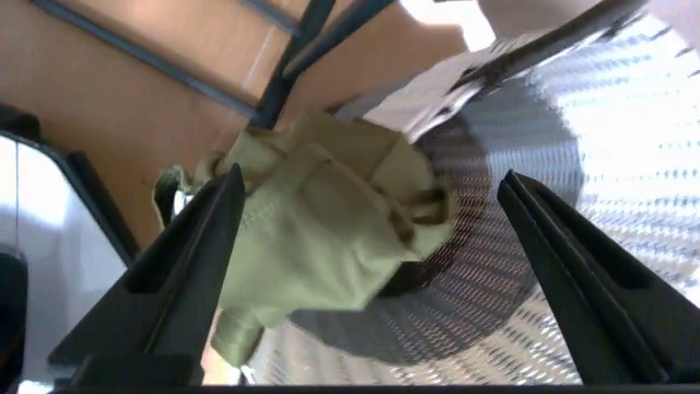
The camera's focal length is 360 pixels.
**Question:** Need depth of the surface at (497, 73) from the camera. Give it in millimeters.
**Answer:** Estimated at 235 millimeters.

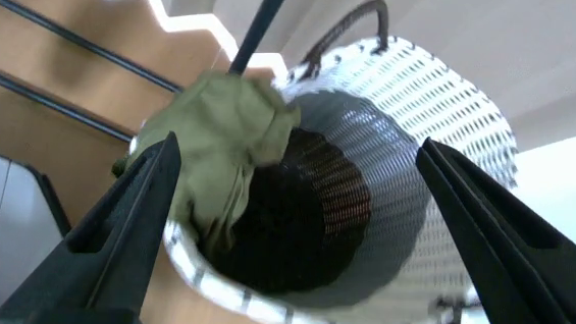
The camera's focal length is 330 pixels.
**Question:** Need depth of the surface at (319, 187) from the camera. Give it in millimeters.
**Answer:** Estimated at 824 millimeters.

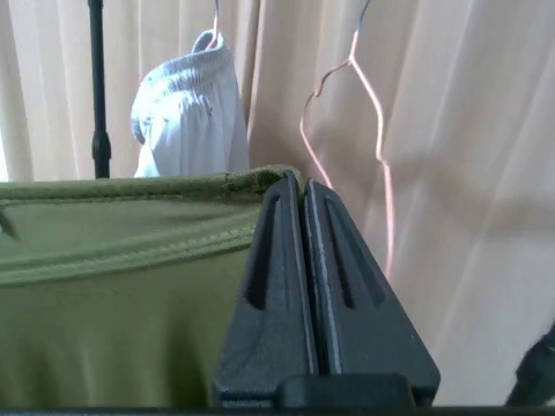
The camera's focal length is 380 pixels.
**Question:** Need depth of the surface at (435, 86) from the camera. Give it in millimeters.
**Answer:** Estimated at 543 millimeters.

